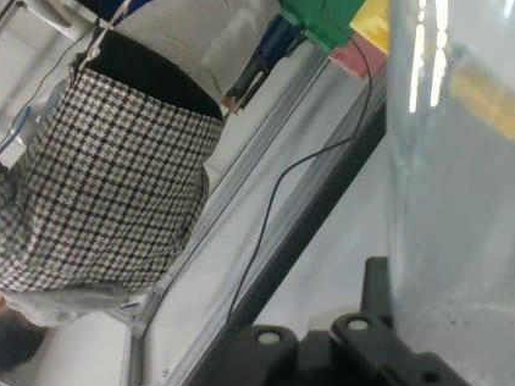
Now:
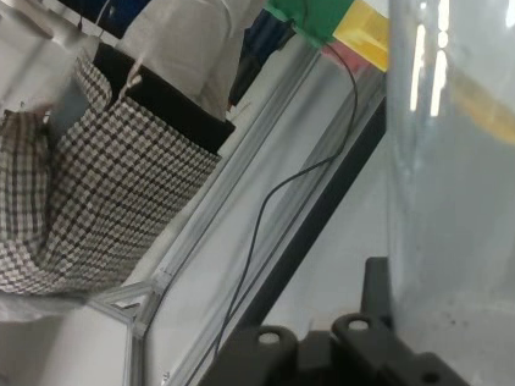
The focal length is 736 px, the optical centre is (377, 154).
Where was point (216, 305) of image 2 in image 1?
[217, 304]
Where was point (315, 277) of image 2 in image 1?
[318, 276]
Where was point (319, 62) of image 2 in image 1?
[327, 69]
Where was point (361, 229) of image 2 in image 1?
[366, 228]
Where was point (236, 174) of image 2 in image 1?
[240, 176]
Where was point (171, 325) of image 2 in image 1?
[171, 324]
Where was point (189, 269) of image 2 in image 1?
[191, 269]
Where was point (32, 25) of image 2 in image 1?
[52, 9]
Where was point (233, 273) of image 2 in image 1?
[235, 272]
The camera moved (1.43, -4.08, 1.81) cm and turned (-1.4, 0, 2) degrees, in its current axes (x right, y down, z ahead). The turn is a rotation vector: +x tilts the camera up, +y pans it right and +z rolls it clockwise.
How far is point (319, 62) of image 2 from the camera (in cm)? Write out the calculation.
In image 1: (327, 69)
Lens distortion: small
With the camera's turn undone = (327, 69) rotated by (1.4, 0, -2) degrees = (324, 53)
Shift in y = 53 - 62 = -9 px, too small to triangulate
Depth by eye ≈ 269.7 cm
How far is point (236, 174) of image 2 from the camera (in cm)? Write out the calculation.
In image 1: (240, 176)
Lens distortion: small
With the camera's turn undone = (240, 176) rotated by (1.4, 0, -2) degrees = (241, 163)
Shift in y = 163 - 174 = -11 px
Pixels from centre = 163 - 154 = 9 px
Depth = (focal length × move down - pixels from centre × move ahead) / shift = (736 × (-4.08) - 9 × 1.81) / (-11) = (-3002.88 - 16.29) / (-11) = -3019.17 / (-11) = 274.5 cm
